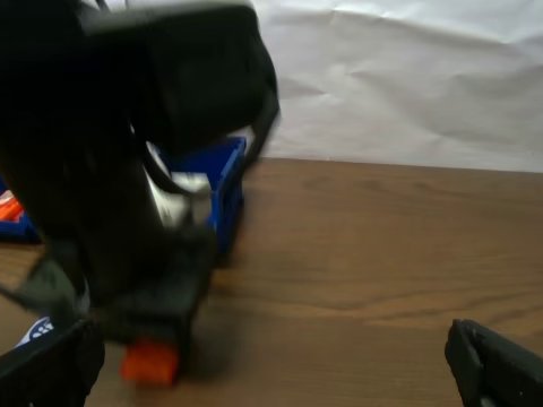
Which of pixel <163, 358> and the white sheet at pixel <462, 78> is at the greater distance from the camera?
The white sheet at pixel <462, 78>

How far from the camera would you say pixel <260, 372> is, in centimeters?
27.6 cm

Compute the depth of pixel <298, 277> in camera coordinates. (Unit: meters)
0.371 m

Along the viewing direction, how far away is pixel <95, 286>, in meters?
0.186 m

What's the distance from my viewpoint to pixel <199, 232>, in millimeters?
226 mm

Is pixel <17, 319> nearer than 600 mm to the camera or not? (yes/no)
Yes

